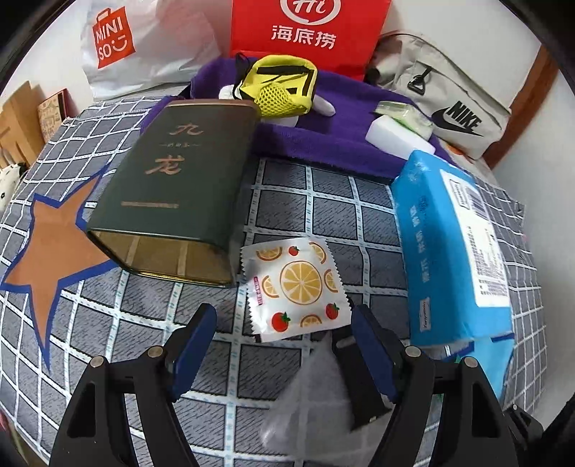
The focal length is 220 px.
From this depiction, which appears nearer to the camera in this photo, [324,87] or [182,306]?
[182,306]

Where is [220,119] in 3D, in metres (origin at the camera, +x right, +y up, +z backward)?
(-0.040, 0.083, -0.118)

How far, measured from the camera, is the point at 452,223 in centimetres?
12.0

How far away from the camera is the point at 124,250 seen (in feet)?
0.31

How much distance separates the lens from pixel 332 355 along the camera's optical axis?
0.414 ft

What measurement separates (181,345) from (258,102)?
187 millimetres

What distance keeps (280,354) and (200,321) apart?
5.6 cm

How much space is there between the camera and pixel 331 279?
0.478ft

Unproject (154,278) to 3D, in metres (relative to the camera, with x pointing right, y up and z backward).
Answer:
(-0.087, -0.019, -0.129)

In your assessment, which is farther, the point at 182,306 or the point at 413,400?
the point at 182,306

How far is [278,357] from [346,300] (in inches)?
2.29

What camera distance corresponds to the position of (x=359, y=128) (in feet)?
0.80

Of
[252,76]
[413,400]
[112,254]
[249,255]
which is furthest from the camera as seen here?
[252,76]

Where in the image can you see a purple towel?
(323, 132)

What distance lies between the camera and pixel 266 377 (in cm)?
11.6

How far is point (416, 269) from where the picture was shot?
0.484 feet

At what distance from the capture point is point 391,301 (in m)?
0.15

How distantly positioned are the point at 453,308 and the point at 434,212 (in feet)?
0.23

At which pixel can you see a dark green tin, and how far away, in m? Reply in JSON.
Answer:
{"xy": [172, 187], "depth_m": 0.089}

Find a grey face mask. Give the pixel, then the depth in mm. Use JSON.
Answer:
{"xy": [306, 387], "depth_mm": 115}

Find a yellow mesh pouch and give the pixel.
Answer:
(283,86)
